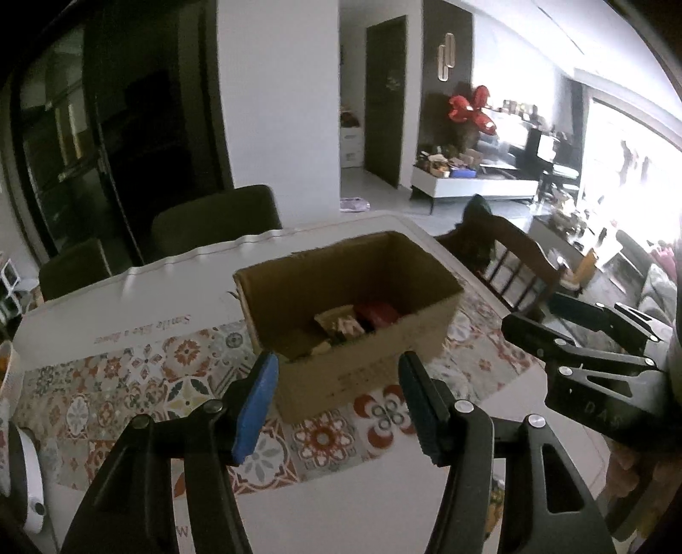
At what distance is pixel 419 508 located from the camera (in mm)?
215

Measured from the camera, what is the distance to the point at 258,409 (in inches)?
3.71

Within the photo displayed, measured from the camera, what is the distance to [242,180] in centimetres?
121.8

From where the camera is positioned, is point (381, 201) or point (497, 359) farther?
point (381, 201)

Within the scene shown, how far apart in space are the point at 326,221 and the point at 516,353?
0.554 m

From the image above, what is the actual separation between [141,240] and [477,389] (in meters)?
1.790

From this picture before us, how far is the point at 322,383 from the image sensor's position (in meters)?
0.250

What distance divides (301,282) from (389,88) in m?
3.020

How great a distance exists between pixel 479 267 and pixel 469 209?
17.9 centimetres

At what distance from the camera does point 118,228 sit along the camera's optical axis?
1135 millimetres

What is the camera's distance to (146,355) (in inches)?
14.57

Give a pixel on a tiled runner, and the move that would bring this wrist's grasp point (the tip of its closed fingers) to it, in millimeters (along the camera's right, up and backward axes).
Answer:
[128, 383], offset (-361, -127, -192)

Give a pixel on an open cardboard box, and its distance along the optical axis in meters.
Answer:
(365, 374), 0.283 meters

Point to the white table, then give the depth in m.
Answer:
[299,512], 0.217 m

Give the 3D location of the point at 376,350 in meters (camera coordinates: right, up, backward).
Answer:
(0.038, -0.060, -0.252)

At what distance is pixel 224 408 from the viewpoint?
0.082 m

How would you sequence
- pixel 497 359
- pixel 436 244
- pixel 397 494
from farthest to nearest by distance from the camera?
pixel 436 244
pixel 497 359
pixel 397 494

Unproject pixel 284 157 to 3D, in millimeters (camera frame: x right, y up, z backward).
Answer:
(-276, 689, -1225)

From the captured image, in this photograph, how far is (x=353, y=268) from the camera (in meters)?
0.369

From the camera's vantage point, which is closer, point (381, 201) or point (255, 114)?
point (255, 114)
